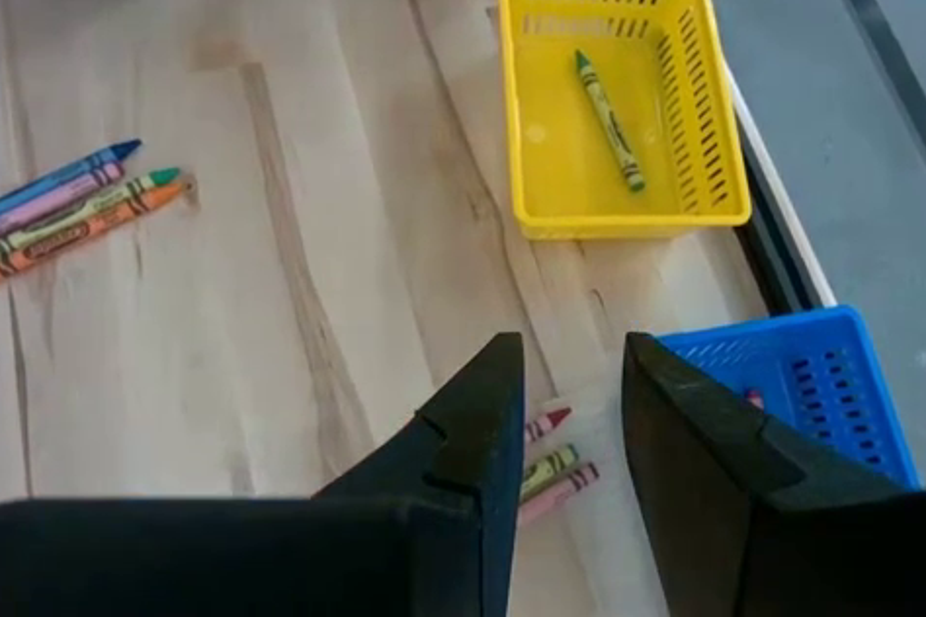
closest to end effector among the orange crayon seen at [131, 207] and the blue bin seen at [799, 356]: blue bin
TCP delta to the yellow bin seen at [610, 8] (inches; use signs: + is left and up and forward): -1.3, 2.6, 11.5
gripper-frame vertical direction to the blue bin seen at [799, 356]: down
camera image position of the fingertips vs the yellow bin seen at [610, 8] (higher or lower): lower
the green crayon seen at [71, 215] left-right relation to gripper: left
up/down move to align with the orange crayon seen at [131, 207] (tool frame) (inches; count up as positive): -1.0
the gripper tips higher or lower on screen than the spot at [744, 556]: higher
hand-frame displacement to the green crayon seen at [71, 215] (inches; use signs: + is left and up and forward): 9.0, -1.1, 7.5
